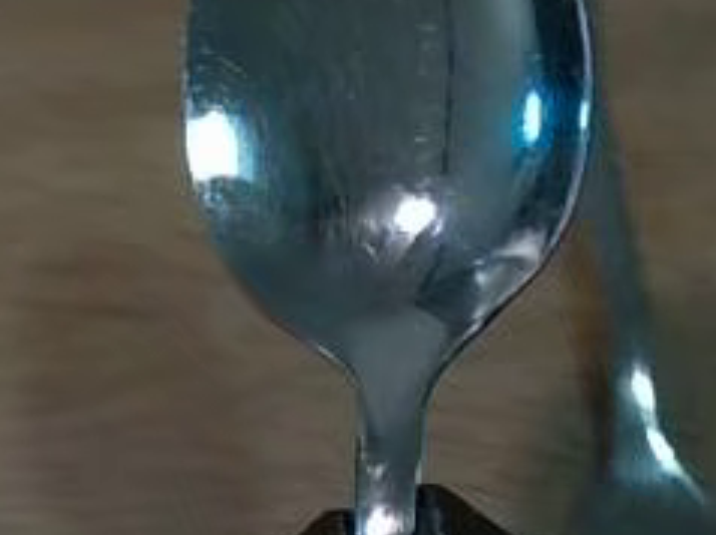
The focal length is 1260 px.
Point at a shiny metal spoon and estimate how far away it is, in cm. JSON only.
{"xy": [386, 43], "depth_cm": 11.7}
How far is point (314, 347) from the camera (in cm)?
11.7
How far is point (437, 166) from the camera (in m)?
0.115
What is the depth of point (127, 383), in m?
0.192
